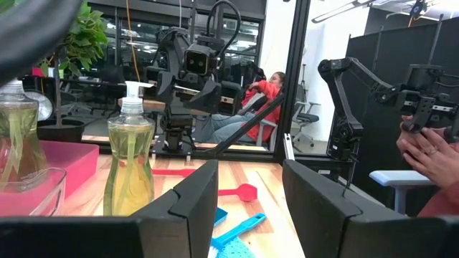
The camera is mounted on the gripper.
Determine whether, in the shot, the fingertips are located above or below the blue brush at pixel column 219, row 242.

Above.

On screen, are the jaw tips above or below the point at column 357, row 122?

Below.

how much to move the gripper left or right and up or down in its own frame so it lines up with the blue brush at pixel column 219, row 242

Left 2.9 centimetres, down 21.9 centimetres.

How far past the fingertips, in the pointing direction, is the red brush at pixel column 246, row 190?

Around 35.0 centimetres.

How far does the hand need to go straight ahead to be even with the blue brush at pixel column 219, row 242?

Around 17.2 centimetres.

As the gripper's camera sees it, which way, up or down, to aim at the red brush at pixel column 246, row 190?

Down.

